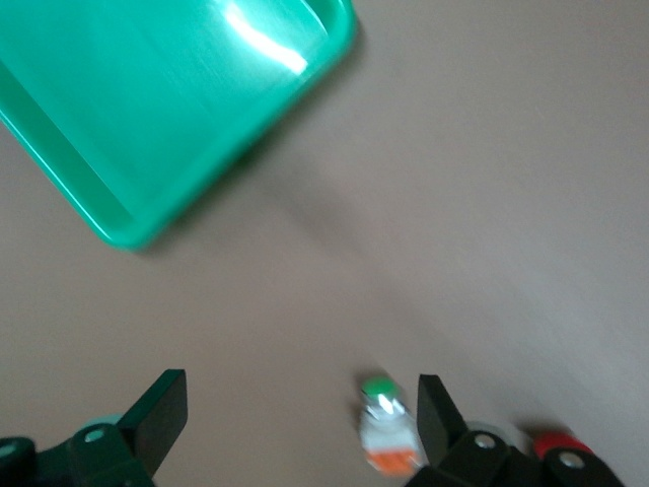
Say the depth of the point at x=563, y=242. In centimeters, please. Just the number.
27.4
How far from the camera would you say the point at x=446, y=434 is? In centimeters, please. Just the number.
11.4
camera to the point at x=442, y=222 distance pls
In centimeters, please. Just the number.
28.4
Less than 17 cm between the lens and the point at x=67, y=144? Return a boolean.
false
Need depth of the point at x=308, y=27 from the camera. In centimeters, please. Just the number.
27.8
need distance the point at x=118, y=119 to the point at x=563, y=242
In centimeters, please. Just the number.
34.8
